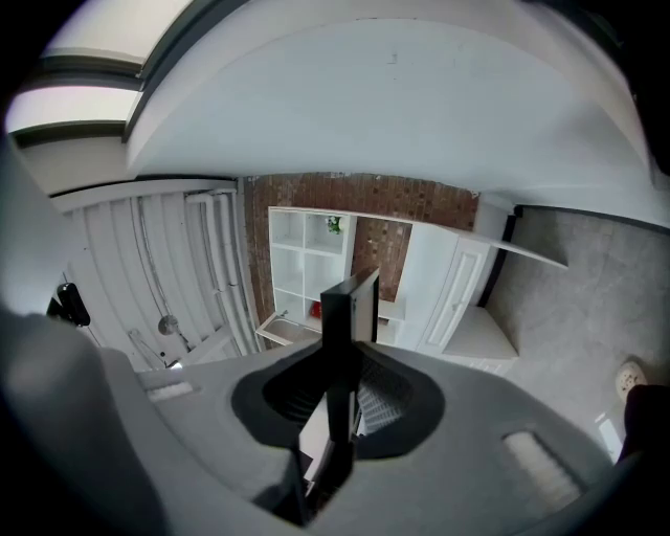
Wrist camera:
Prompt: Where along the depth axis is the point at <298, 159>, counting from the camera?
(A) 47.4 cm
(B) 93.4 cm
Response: (B) 93.4 cm

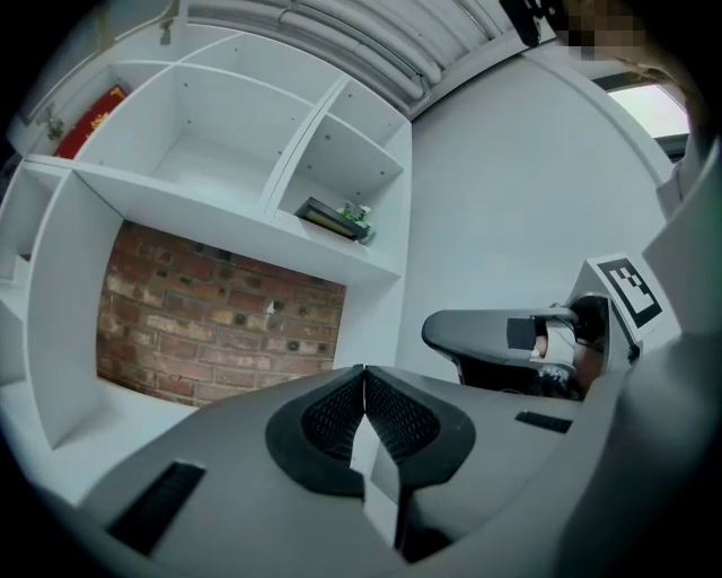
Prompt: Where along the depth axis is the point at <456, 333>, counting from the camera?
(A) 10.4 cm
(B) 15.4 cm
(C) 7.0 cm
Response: (A) 10.4 cm

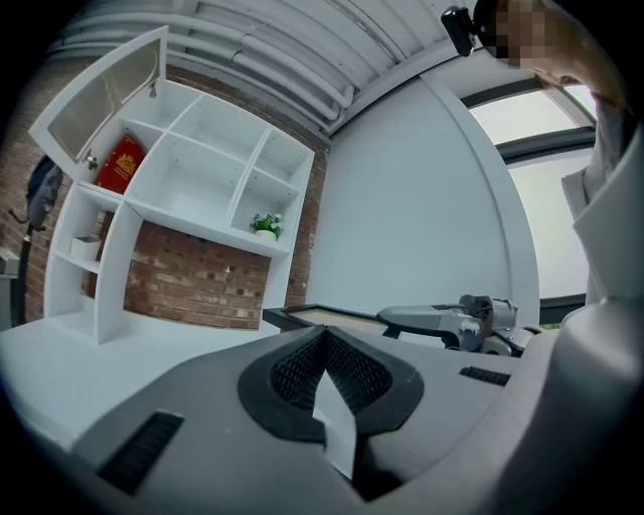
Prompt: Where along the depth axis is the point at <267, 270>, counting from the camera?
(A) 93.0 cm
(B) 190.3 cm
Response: (A) 93.0 cm

